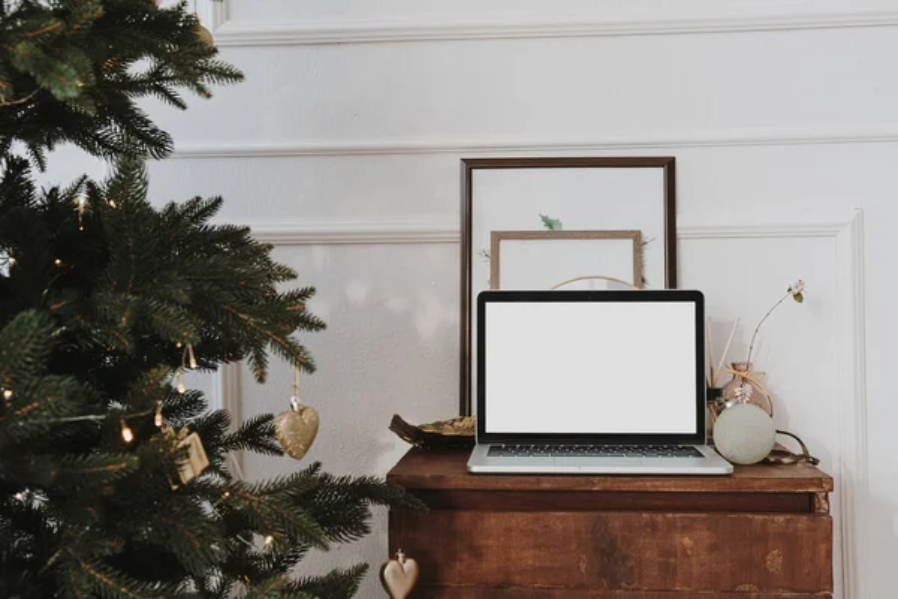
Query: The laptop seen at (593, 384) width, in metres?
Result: Maybe 0.306 m.
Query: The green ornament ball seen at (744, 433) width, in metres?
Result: Maybe 0.082 m.
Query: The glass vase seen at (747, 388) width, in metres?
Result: Maybe 0.084 m.
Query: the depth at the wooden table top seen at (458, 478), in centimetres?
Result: Its depth is about 152.0 cm.
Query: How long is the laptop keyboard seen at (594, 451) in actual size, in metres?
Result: 0.280 m, roughly.
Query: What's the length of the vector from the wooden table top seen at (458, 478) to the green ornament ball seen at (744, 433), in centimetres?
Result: It's about 37.6 cm.
